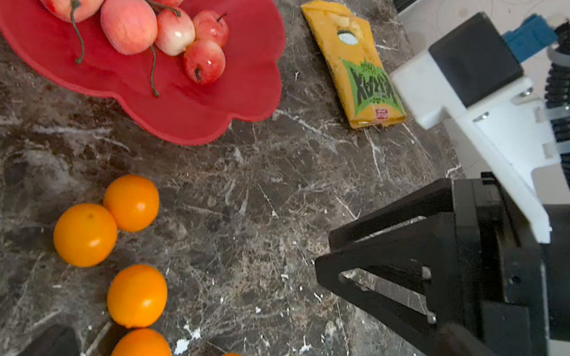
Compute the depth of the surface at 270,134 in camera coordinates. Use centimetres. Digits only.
36.6
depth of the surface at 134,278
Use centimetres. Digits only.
20.7
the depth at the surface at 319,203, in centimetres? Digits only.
38.7
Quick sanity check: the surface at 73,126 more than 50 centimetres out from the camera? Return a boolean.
false
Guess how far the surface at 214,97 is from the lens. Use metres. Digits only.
0.304
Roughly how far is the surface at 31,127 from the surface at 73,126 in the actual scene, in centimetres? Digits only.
2.4
